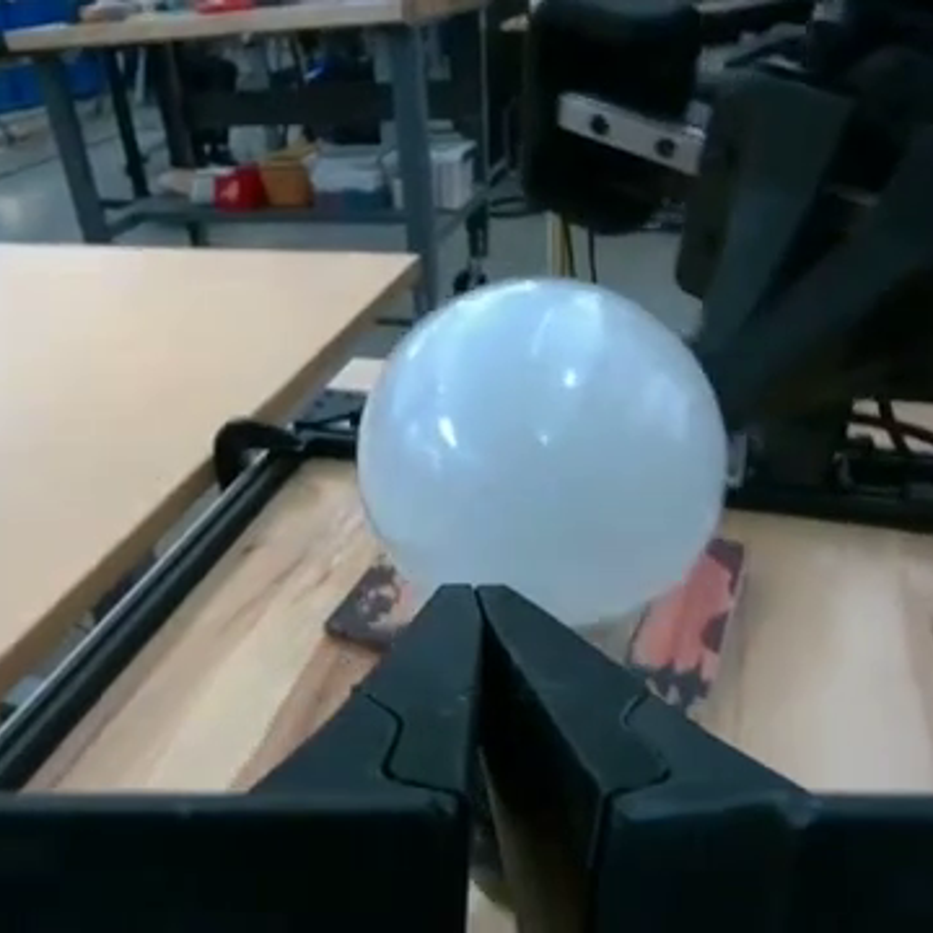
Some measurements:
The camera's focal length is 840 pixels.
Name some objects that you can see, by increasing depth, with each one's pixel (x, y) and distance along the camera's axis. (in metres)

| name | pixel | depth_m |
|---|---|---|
| white balloon | [553, 441] | 0.117 |
| red container | [242, 187] | 2.722 |

